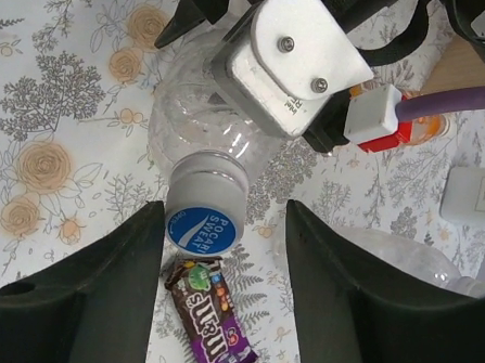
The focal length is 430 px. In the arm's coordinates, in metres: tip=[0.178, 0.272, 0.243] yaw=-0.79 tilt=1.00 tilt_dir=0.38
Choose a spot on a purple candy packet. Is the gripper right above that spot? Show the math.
Purple candy packet: at (224, 352)
Where the gripper would land: (224, 211)
Offset right in the picture: about 0.128 m
Offset up in the picture: about -0.161 m
Picture right, in the arm's axes = (cos(yaw), sin(yaw)) = (cos(-0.79), sin(-0.79)) = (0.704, -0.710)
Picture up, in the arm's axes = (-sin(yaw), cos(yaw)) = (0.710, 0.704)
Move = offset right * picture right + offset up * picture up = 0.128 * (0.704, -0.710) + (-0.161) * (0.710, 0.704) = (-0.024, -0.204) m
New position = tip + move = (0.178, 0.272) + (-0.024, -0.204) = (0.154, 0.068) m
Distance to move = sqrt((-0.024)^2 + (-0.204)^2) = 0.205 m
Lined up (within 0.02 m)? 0.205 >= 0.02, so no
